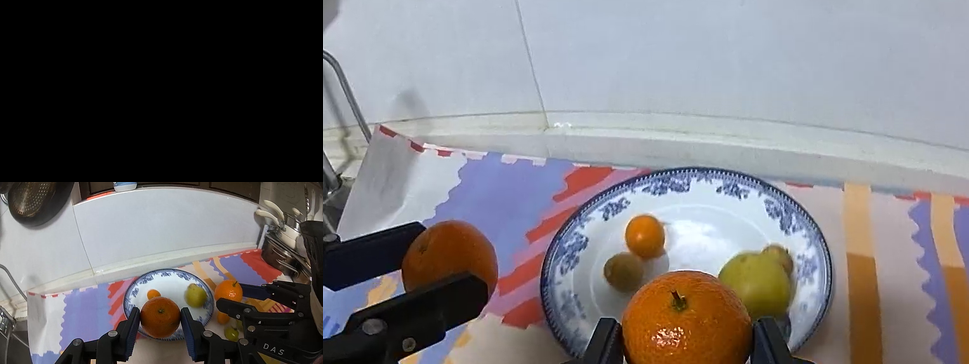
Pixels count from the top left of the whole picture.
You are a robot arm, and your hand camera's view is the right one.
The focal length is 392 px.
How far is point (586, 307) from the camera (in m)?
0.272
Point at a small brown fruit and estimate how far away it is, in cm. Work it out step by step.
Location: (623, 270)
Edge pixels: (611, 286), (637, 258)
Span in pixels = sqrt((637 - 611)**2 + (286 - 258)**2) = 38 px
Real span ~ 2.9 cm
Depth = focal length * real span / span in pixels = 392 * 2.9 / 38 = 29.9 cm
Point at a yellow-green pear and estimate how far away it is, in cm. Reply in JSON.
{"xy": [757, 282], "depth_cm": 23.2}
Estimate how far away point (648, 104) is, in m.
0.358
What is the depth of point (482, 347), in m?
0.254
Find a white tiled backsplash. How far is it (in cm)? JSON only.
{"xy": [745, 39], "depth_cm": 29.2}
